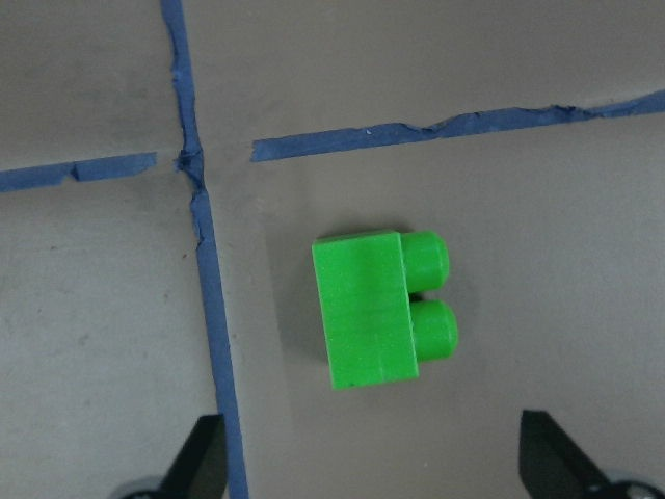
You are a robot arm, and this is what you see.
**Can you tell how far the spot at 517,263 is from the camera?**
About 0.231 meters

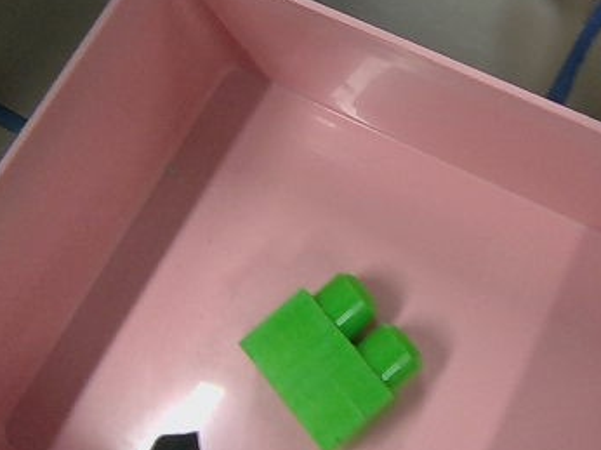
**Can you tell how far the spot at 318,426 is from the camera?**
About 0.354 meters

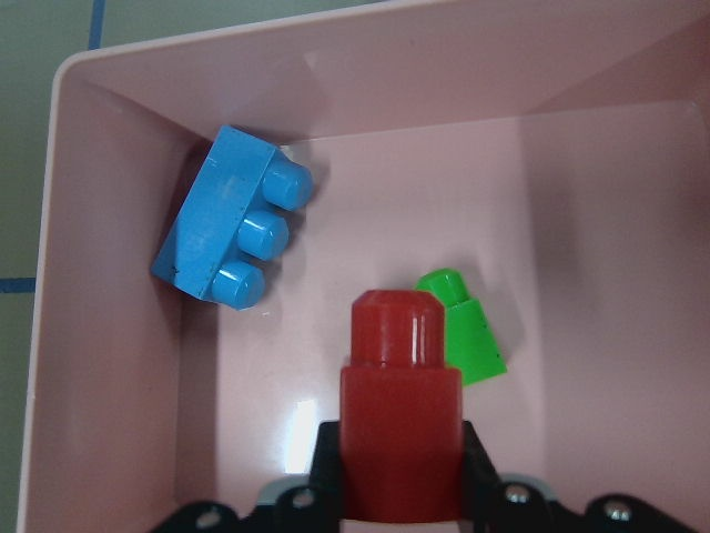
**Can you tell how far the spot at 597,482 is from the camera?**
About 0.258 meters

